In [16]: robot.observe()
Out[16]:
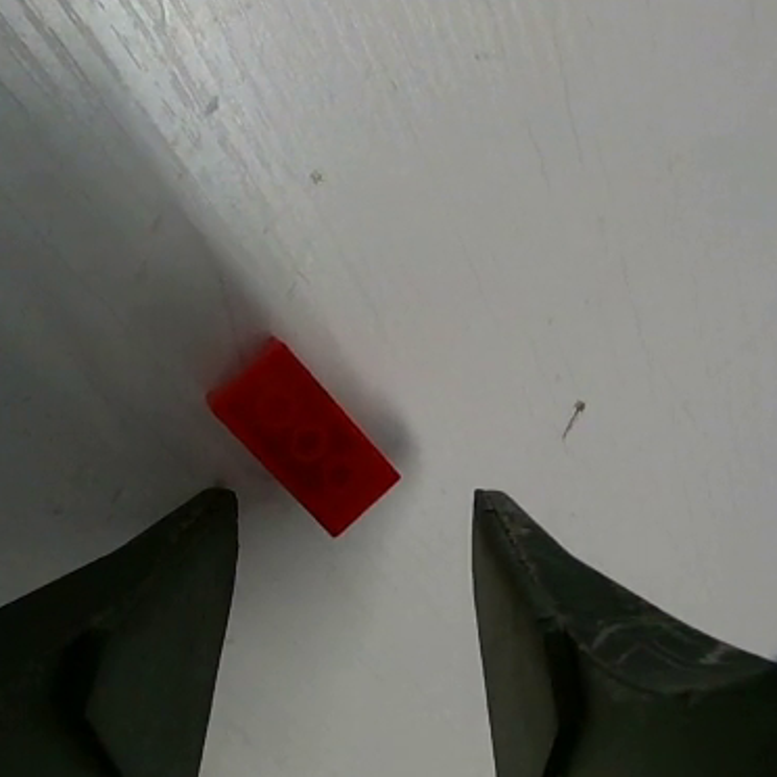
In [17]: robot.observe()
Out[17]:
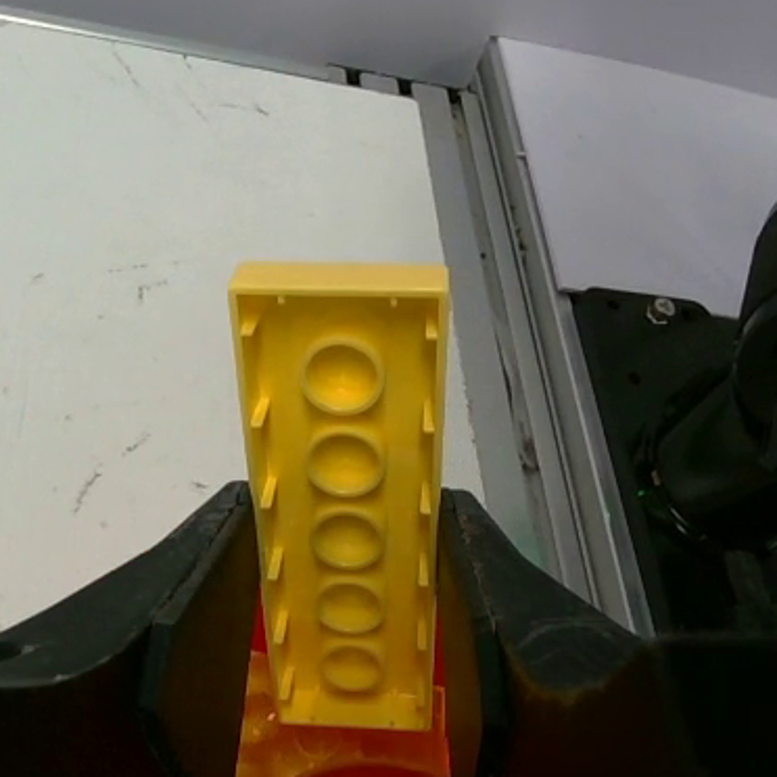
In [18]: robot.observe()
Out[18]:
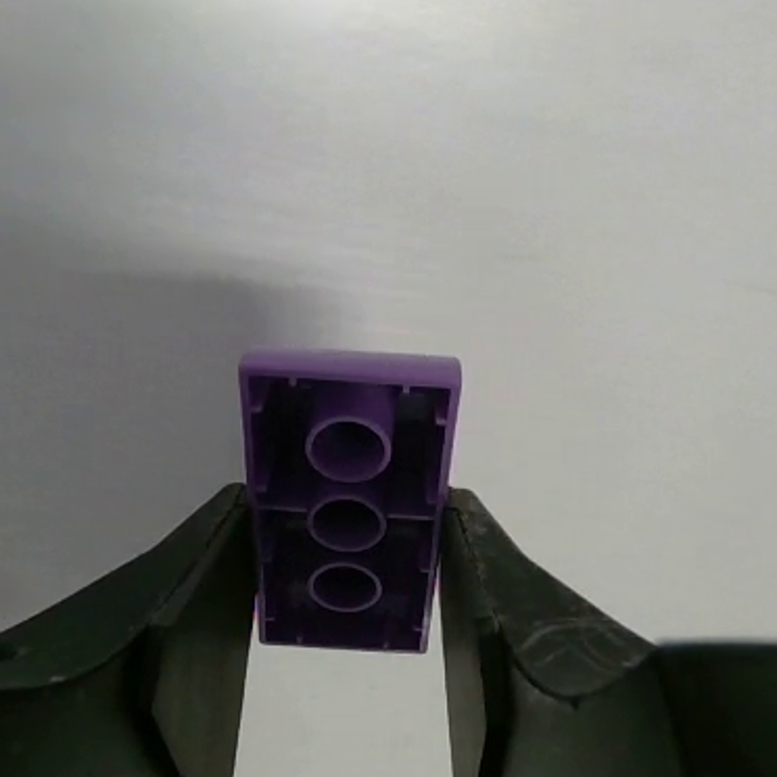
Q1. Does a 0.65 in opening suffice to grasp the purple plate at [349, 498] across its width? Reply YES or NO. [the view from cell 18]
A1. NO.

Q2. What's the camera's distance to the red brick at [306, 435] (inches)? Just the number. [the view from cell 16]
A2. 5.5

